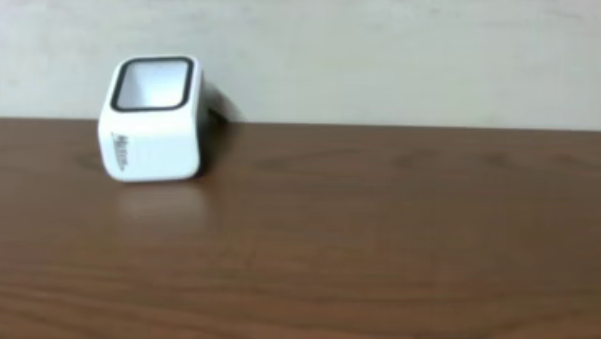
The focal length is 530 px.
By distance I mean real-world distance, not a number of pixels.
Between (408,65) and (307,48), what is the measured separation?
0.11m

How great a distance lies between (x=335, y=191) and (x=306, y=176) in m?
0.04

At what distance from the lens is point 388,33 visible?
1.810ft

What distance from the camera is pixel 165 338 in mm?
338

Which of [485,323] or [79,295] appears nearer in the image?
[485,323]

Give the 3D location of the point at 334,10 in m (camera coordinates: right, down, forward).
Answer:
(0.036, -0.159, 0.548)

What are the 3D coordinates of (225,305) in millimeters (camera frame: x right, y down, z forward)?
(-50, 92, 361)

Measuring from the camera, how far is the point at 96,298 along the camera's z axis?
375mm

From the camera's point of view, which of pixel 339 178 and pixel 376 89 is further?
pixel 376 89

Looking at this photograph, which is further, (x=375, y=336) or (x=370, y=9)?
(x=370, y=9)

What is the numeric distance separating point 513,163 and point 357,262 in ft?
0.75

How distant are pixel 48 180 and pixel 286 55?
0.872 feet

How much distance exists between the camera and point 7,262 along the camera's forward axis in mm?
419

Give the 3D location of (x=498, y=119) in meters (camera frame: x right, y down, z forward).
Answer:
(0.224, -0.057, 0.587)

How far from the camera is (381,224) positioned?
1.432 ft

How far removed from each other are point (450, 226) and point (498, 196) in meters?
0.07

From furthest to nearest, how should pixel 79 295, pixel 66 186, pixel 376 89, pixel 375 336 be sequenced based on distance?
pixel 376 89 → pixel 66 186 → pixel 79 295 → pixel 375 336

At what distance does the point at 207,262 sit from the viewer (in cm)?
40.4

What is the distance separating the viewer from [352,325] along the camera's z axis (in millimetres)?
336

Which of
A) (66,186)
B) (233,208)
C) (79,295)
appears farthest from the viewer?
(66,186)

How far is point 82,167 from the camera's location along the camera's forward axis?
1.831ft

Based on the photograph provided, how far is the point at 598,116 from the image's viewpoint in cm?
56.9

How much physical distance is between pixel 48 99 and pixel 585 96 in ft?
2.00
